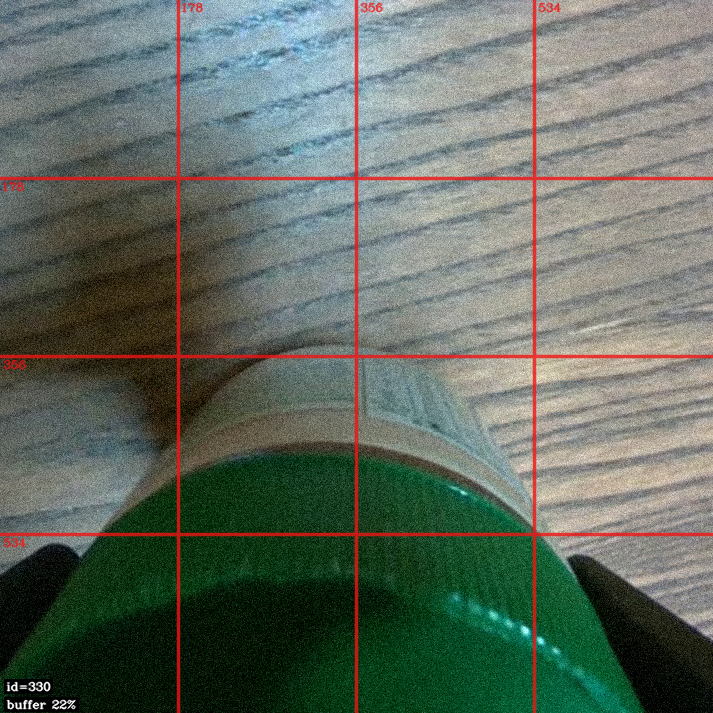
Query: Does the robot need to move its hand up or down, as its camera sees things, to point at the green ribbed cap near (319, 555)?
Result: up
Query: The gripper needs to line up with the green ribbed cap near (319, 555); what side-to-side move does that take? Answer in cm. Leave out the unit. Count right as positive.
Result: +0.1
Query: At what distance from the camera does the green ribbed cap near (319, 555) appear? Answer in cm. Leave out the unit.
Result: 6.1
